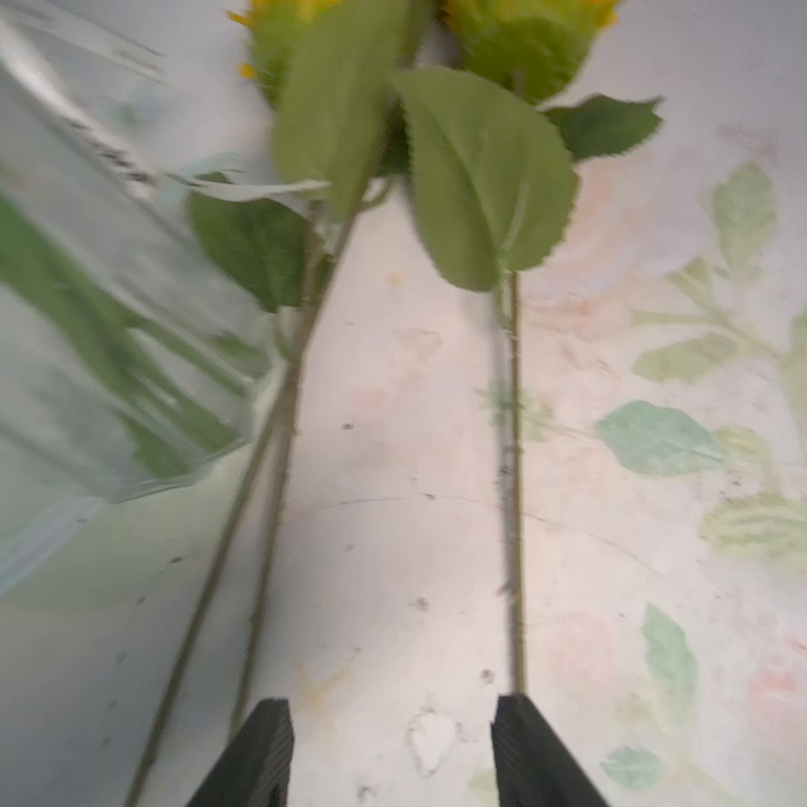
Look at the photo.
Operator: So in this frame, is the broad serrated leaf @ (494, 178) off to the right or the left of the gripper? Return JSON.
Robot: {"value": "right"}
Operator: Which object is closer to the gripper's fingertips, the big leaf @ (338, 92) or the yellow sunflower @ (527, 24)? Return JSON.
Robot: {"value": "big leaf"}
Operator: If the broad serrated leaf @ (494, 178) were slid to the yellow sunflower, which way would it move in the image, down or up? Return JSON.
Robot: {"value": "up"}
